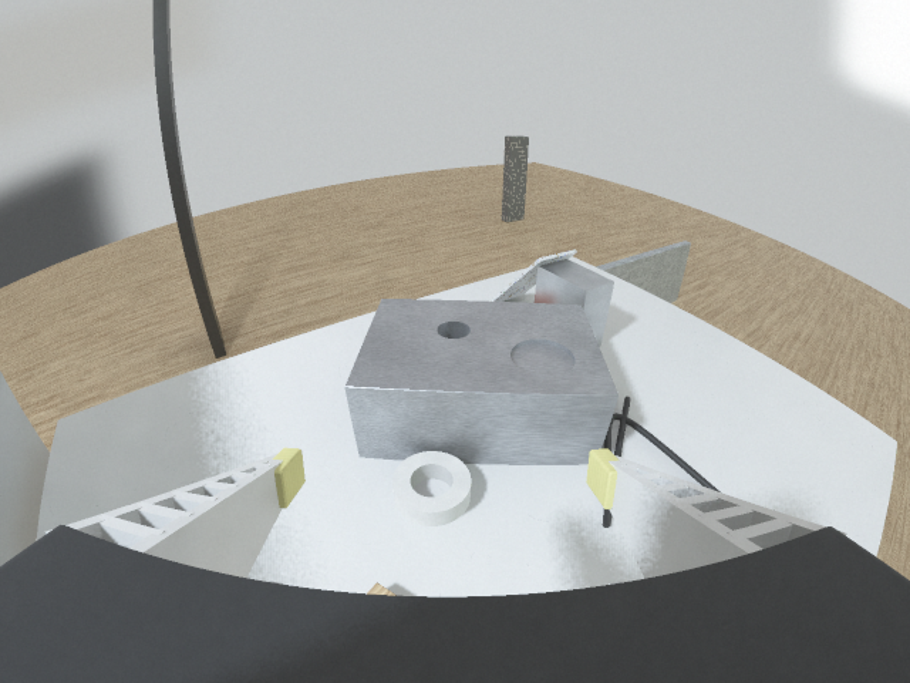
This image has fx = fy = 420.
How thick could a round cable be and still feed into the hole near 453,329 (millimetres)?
30
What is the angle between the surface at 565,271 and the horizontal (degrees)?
2
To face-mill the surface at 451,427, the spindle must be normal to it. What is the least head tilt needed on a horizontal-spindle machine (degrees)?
0
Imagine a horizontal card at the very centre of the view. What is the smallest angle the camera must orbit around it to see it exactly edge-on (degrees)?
33
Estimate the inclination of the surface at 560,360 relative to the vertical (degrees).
89
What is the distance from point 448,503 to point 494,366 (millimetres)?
109
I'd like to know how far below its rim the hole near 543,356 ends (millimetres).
4
